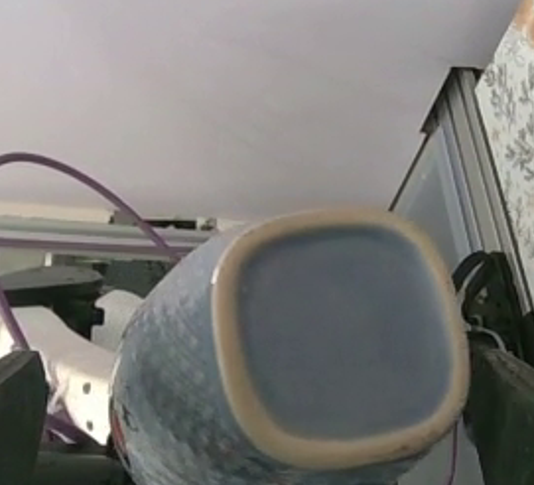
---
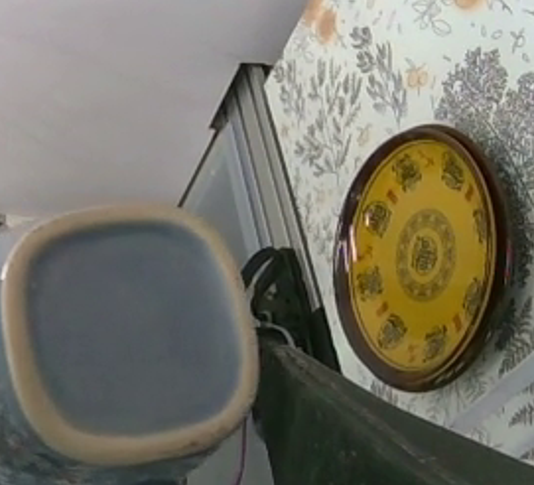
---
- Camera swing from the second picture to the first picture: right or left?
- Left.
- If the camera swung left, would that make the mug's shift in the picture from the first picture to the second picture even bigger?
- No.
